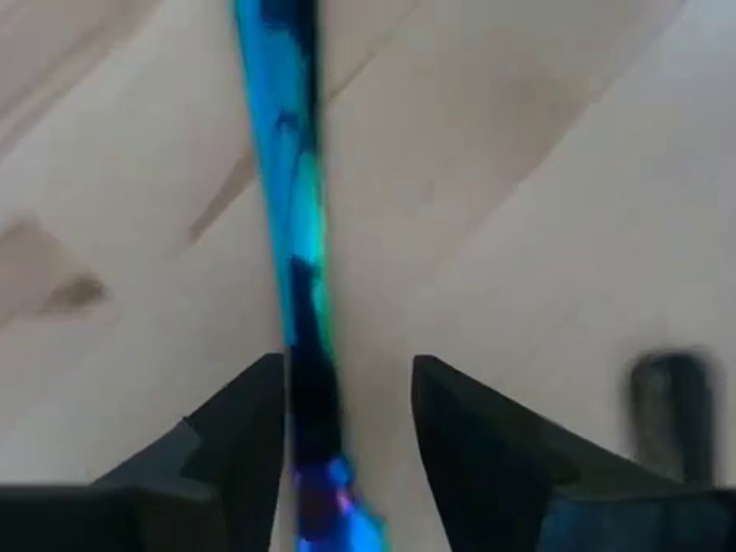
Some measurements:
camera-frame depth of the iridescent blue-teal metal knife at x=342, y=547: 11.3cm.
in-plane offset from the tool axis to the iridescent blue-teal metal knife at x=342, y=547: 0.2cm left / 3.7cm down.
